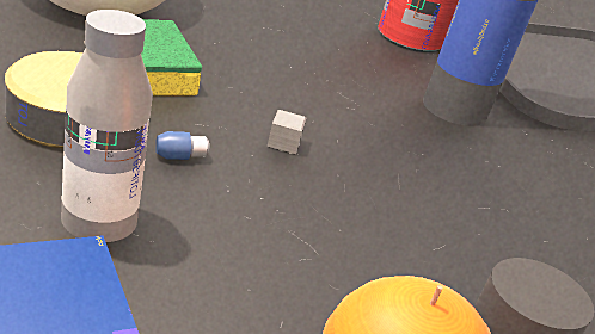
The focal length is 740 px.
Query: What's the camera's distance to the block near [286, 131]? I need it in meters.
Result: about 0.549 metres
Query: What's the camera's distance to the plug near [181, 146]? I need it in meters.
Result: about 0.506 metres
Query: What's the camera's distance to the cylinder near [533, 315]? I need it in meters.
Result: about 0.401 metres
